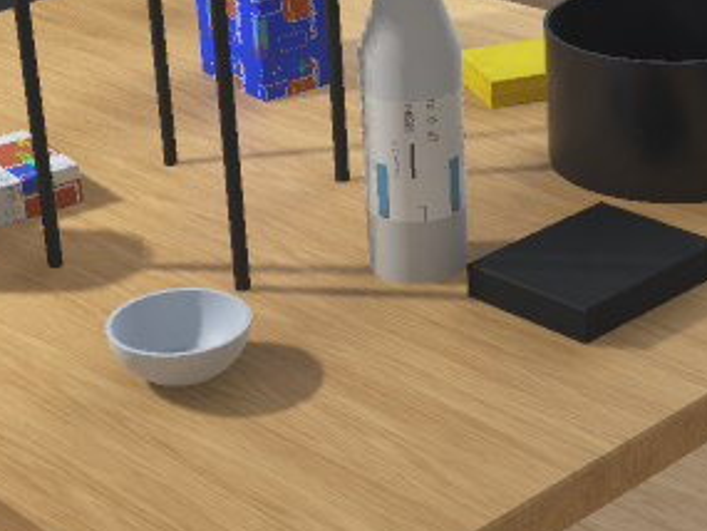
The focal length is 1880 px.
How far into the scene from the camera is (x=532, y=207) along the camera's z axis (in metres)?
1.212

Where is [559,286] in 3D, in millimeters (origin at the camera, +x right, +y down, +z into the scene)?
(114, 12, 1060)

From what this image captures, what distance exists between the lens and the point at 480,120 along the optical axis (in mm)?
1353

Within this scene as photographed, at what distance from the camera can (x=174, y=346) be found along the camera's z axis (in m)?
1.056

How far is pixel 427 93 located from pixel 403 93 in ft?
0.046

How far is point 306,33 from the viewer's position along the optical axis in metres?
1.409

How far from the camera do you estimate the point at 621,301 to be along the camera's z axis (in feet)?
3.455

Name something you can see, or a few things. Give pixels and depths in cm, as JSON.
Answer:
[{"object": "bottle", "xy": [410, 102], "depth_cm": 107.2}, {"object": "pot", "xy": [693, 107], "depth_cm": 117.4}]

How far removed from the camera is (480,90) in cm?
138.8

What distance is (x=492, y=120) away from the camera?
135.2 centimetres

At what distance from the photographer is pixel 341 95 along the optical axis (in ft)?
4.062

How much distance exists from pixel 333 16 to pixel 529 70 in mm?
218

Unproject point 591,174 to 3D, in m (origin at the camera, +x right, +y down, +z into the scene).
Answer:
(0.153, -0.058, 1.223)
